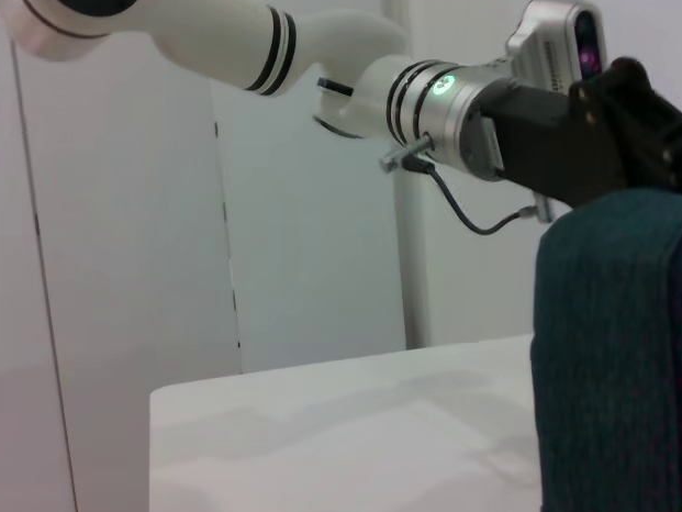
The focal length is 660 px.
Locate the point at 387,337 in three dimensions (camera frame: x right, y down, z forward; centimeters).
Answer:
(10.0, 17.8, 143.8)

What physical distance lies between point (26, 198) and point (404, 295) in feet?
2.550

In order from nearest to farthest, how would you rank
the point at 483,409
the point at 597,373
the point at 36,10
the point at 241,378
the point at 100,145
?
the point at 597,373 < the point at 36,10 < the point at 483,409 < the point at 241,378 < the point at 100,145

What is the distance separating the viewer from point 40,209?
4.267 feet

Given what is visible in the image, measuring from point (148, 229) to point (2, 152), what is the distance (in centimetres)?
29.8

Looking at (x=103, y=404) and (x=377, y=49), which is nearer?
(x=377, y=49)

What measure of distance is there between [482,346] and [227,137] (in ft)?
2.542

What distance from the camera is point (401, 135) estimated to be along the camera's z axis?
433 mm

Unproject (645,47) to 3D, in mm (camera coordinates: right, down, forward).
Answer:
(320, -219, 705)

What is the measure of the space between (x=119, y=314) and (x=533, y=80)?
1.107 metres

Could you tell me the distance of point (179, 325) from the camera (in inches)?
54.68

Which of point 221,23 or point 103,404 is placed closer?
point 221,23

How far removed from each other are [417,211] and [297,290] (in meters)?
0.308

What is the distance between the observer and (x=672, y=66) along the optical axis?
2.211 ft

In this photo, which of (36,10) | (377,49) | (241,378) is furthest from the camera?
(241,378)

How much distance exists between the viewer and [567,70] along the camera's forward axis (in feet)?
1.364

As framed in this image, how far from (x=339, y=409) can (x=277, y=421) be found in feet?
0.197

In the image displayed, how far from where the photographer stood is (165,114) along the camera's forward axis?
4.365 feet

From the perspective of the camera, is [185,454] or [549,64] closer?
[549,64]

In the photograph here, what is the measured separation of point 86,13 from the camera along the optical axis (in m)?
0.399

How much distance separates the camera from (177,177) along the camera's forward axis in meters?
1.354

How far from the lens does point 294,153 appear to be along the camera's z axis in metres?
1.364

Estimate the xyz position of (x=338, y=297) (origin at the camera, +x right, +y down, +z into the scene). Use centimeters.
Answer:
(-0.5, 8.8, 141.9)
